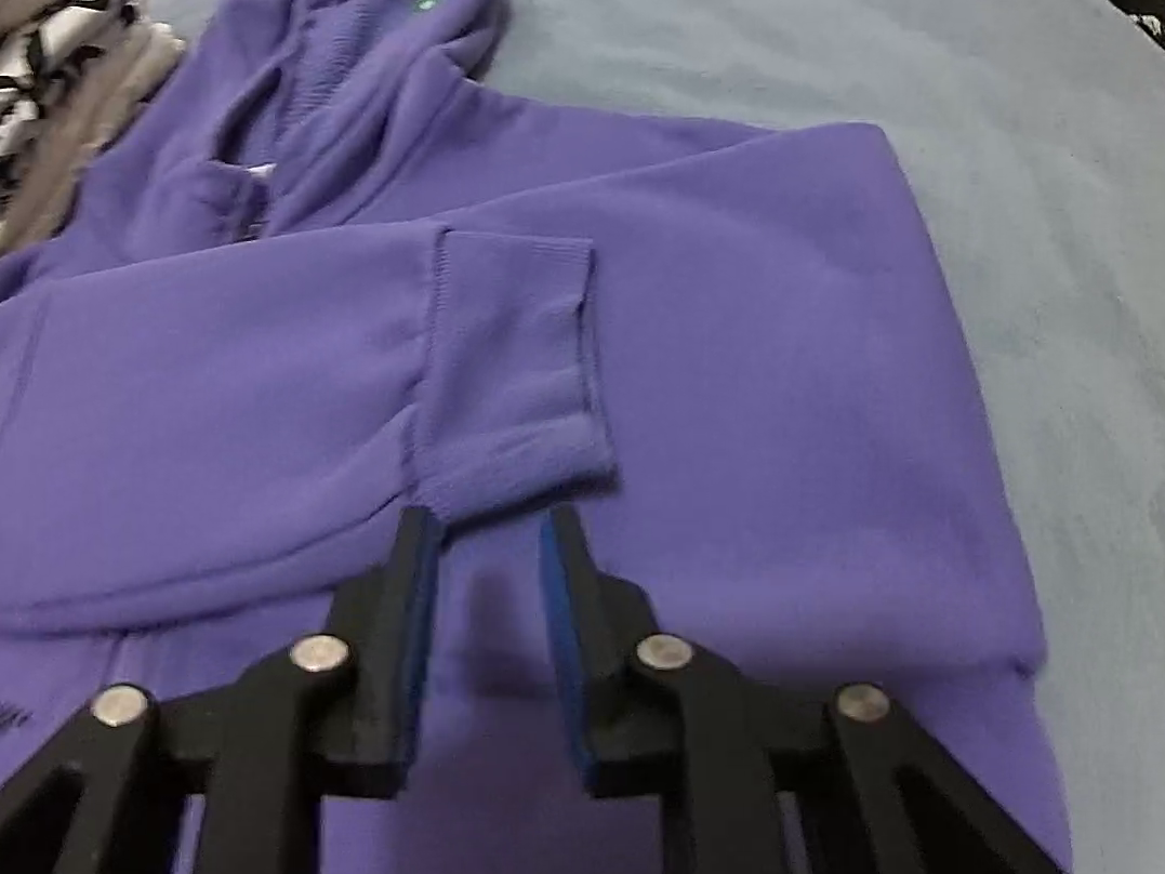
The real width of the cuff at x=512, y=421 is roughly 49 millimeters.
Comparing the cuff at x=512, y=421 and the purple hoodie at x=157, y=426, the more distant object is the purple hoodie.
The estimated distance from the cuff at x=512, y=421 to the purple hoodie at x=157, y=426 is 124 millimeters.
